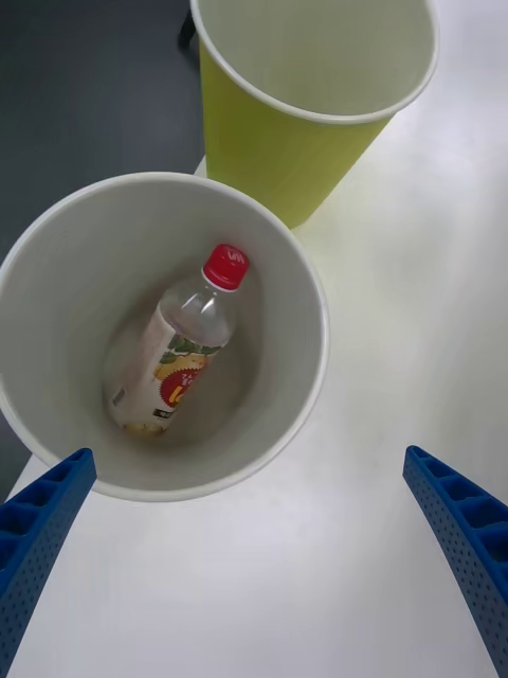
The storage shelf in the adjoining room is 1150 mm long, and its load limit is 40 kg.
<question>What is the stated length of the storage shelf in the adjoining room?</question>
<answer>The storage shelf is 1150 mm long.</answer>
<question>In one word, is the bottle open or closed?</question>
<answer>Closed</answer>
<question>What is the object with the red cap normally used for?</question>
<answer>Holding a beverage</answer>
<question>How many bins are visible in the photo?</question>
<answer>There are two bins visible.</answer>
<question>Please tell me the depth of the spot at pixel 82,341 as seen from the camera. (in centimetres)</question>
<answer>37.4</answer>
